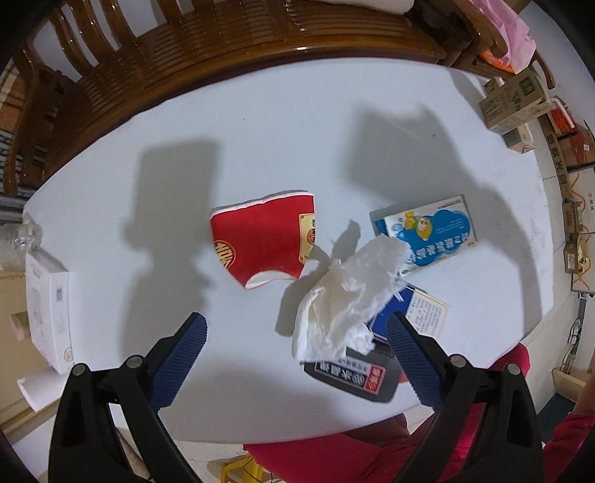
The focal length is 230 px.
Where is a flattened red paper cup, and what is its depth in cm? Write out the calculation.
Location: (264, 242)
Edges: (215, 251), (315, 230)
Apparent size = √((315 − 215)² + (251 − 230)²) = 102 px
Actual size ≈ 9.3 cm
Depth = focal length × actual size ÷ apparent size = 230 × 9.3 ÷ 102 = 21.0 cm
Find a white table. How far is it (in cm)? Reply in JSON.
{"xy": [297, 141], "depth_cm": 22.0}
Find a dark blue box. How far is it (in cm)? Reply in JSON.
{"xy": [413, 312], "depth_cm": 18.9}
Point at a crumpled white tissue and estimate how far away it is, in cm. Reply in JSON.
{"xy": [345, 297], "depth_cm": 17.1}
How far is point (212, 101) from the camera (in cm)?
21.9
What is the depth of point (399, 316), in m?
0.098
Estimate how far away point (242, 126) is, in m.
0.220
